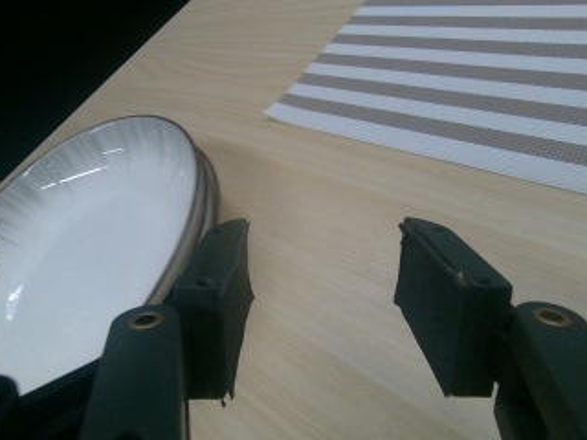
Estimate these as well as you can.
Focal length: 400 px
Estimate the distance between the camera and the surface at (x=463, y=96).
223 mm
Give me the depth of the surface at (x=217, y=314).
72 mm
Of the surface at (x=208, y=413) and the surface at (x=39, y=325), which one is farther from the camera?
the surface at (x=39, y=325)
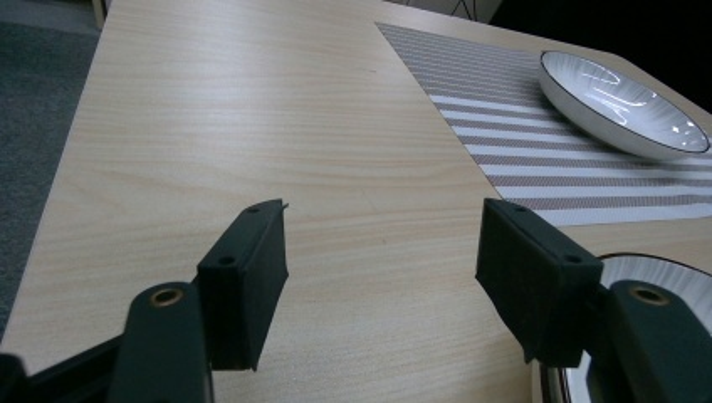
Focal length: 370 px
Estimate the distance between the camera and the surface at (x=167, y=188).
173 mm
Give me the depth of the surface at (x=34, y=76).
1132 mm
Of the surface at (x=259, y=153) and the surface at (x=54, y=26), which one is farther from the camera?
the surface at (x=54, y=26)
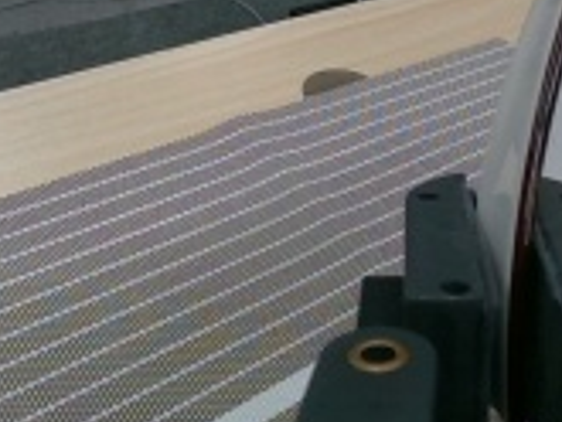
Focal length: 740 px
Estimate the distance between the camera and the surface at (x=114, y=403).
296 mm
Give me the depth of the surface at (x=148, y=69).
453 mm
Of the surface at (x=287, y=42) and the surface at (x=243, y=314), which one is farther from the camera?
the surface at (x=287, y=42)
